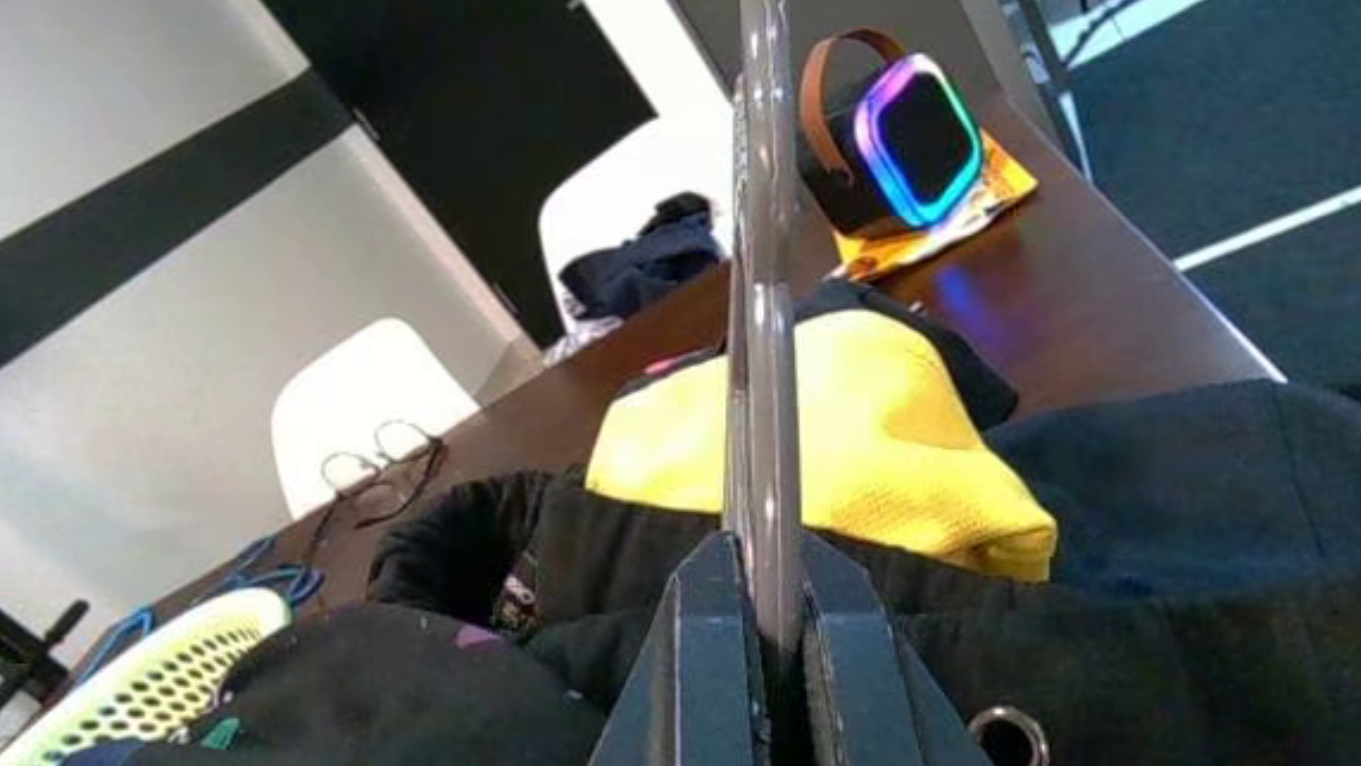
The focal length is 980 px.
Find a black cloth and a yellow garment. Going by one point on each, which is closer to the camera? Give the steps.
Black cloth: at (617, 279), depth ~ 104.8 cm
Yellow garment: at (898, 469), depth ~ 20.5 cm
Depths: 20.5 < 104.8
Closer to the camera: yellow garment
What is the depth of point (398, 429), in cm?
101.7
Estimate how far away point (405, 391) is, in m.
1.014
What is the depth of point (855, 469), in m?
0.206
